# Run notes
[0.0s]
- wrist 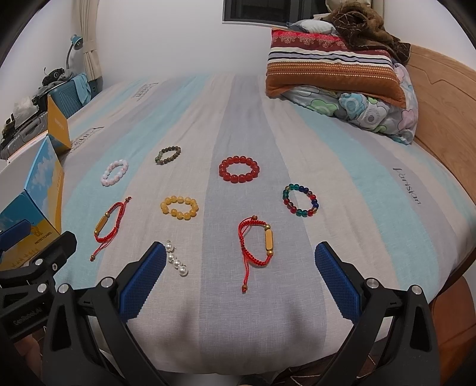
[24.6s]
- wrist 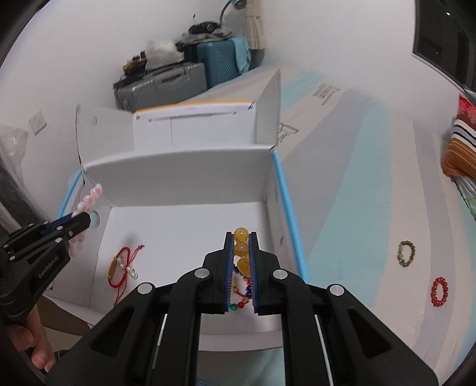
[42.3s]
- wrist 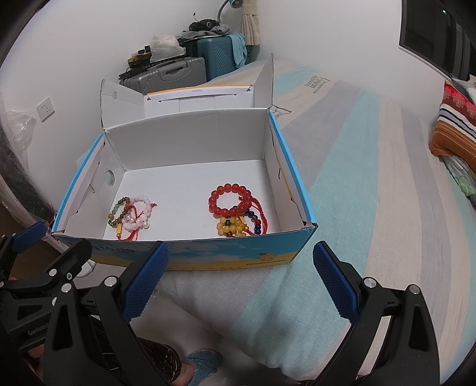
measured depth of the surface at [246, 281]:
0.232 metres
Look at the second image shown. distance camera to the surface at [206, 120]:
0.435 metres
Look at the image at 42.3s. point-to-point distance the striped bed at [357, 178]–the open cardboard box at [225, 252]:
0.344 metres
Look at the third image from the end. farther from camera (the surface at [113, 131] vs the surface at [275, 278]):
The surface at [113, 131]
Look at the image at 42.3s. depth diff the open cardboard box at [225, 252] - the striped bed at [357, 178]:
-0.177 metres
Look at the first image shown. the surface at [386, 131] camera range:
0.589 metres
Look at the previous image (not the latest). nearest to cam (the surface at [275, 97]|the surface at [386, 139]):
The surface at [275, 97]
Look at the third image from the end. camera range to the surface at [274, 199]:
0.290 metres
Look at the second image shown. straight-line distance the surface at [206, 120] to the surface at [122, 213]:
0.301 metres
